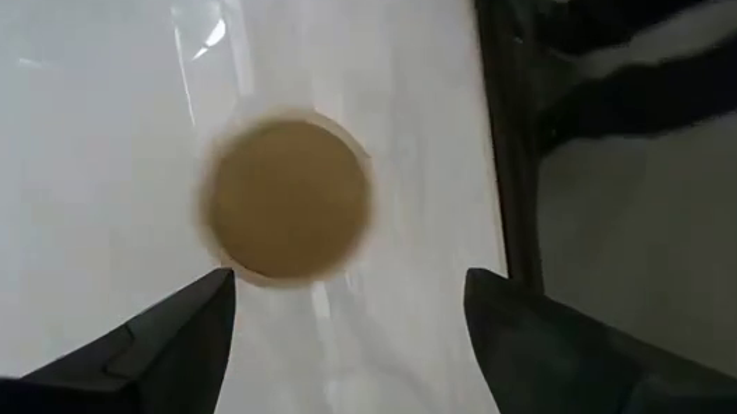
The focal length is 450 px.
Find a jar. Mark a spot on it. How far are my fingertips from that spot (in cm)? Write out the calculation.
Where the fingertips would meet: at (355, 291), depth ≈ 11.0 cm
Jar: at (288, 200), depth ≈ 14.7 cm
Forward = object depth - fingertip depth = 14.7 - 11.0 = 3.7 cm
Right of the fingertips ≈ -1.8 cm
Down from the fingertips ≈ -2.3 cm
Total distance = √(forward² + right² + down²) = √(3.7² + (-1.8)² + (-2.3)²) = 4.7 cm
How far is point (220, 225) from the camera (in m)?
0.144
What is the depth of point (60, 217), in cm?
24.5
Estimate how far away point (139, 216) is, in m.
0.250
